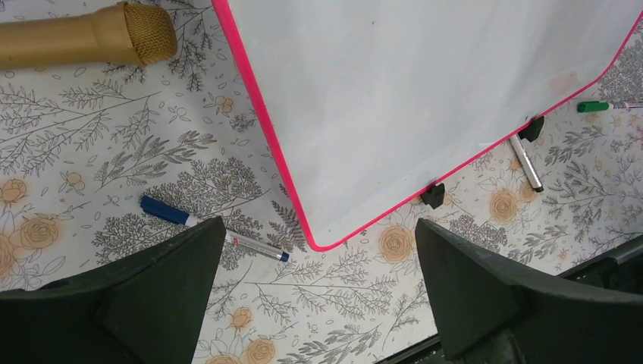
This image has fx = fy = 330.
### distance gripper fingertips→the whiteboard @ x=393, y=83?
11.6 centimeters

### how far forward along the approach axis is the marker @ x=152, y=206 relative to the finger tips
8.6 centimeters

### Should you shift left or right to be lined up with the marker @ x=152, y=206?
left

